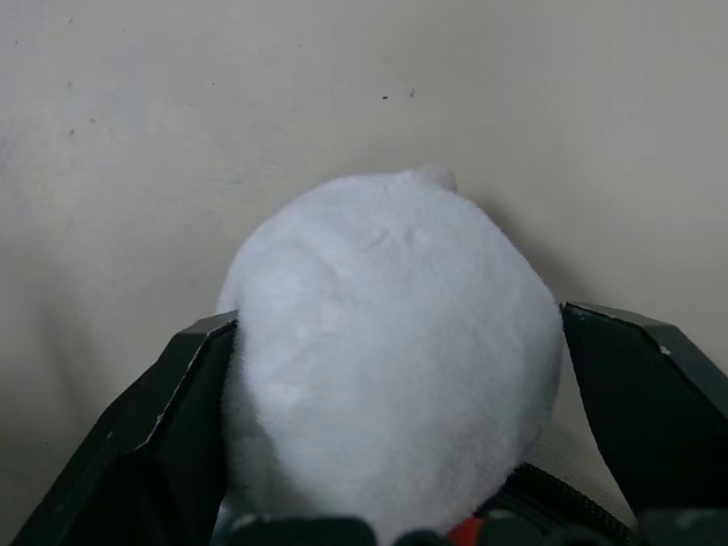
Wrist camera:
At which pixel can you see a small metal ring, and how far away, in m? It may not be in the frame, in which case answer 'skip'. skip
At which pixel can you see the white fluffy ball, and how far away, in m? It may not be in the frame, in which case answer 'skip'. <392, 352>, 0.072 m
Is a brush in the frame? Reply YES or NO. NO.
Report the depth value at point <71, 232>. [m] Point <71, 232> appears at a camera distance of 0.148 m.
